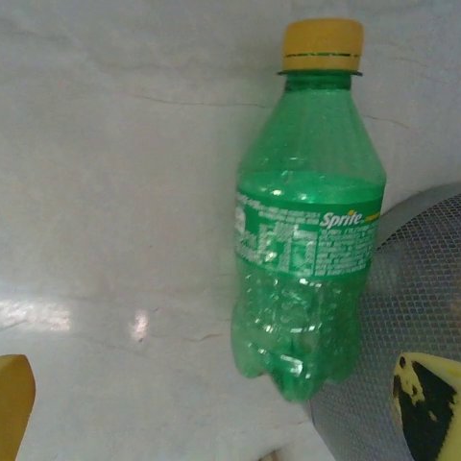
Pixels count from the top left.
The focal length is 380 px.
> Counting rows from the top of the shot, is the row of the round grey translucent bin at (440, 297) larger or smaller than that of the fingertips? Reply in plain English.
The row number is smaller for the round grey translucent bin at (440, 297).
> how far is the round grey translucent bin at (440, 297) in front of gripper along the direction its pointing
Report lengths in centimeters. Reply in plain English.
Looking down the gripper's axis, the fingertips are behind the round grey translucent bin at (440, 297) by 7.6 cm.
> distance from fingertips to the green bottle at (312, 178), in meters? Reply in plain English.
The distance separating the green bottle at (312, 178) from the fingertips is 0.082 m.
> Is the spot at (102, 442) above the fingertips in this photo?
No.
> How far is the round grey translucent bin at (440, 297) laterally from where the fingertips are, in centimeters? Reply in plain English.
Seen from the wrist camera, the round grey translucent bin at (440, 297) is offset from the fingertips by 10.7 cm right.
